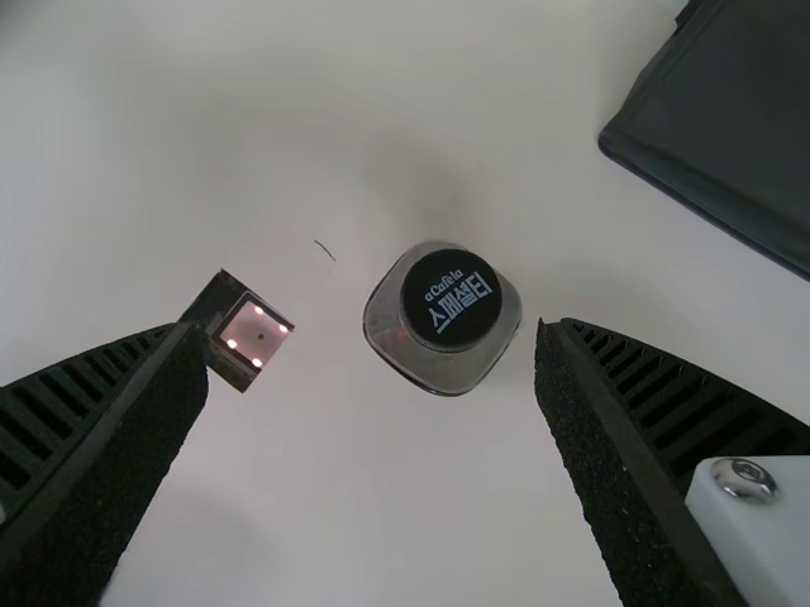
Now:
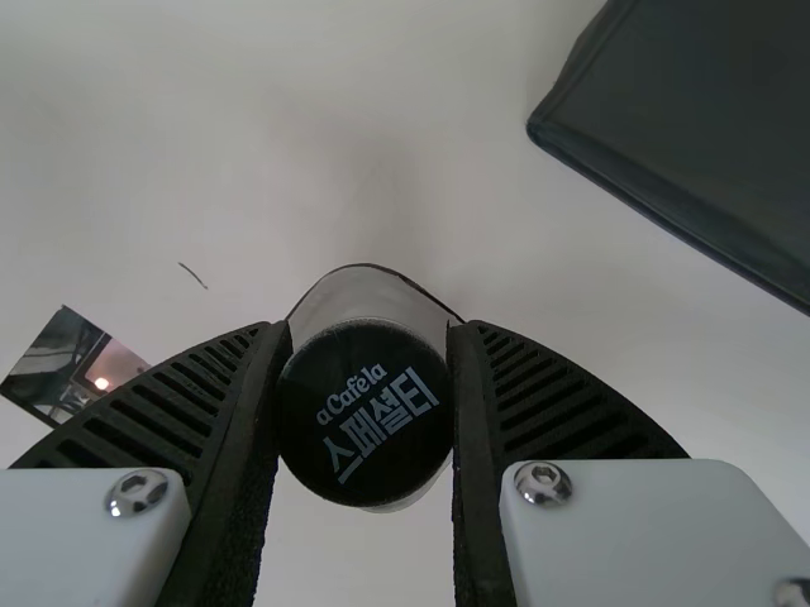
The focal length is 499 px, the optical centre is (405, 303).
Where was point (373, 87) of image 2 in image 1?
[473, 108]
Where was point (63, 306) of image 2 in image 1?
[222, 270]
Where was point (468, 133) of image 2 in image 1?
[550, 145]
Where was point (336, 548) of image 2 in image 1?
[434, 479]
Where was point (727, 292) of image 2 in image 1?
[772, 281]
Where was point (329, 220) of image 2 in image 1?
[435, 210]
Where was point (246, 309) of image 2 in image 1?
[366, 278]
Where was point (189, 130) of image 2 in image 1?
[326, 138]
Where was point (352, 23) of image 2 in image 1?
[456, 58]
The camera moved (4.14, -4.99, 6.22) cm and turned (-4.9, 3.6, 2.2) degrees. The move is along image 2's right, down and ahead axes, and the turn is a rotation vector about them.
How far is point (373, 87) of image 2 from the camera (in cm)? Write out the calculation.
In image 1: (473, 108)
Lens distortion: small
Without the rotation = (473, 108) rotated by (4.9, -3.6, -2.2) degrees = (435, 56)
Shift in x = 435 - 373 = 62 px
Pixels from centre = 435 - 405 = 30 px
Depth = (focal length × move right - pixels from centre × move ahead) / shift = (499 × 4.14 - 30 × 6.22) / 62 = (2065.86 - 186.6) / 62 = 1879.26 / 62 = 30.3 cm
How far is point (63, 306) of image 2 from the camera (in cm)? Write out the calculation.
In image 1: (222, 270)
Lens distortion: small
Without the rotation = (222, 270) rotated by (4.9, -3.6, -2.2) degrees = (182, 233)
Shift in x = 182 - 63 = 119 px
Pixels from centre = 182 - 405 = -223 px
Depth = (focal length × move right - pixels from centre × move ahead) / shift = (499 × 4.14 - (-223) × 6.22) / 119 = (2065.86 - (-1387.06)) / 119 = 3452.92 / 119 = 29.0 cm
